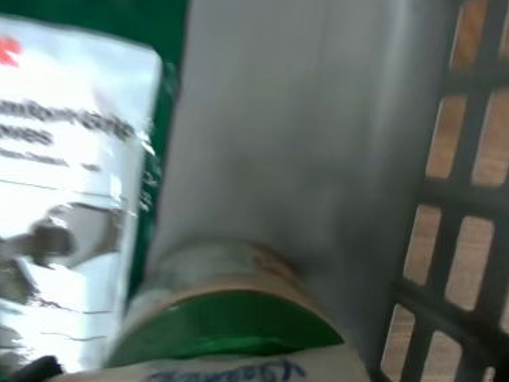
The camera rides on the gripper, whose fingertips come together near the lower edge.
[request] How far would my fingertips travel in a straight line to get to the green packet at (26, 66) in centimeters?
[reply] 11.5
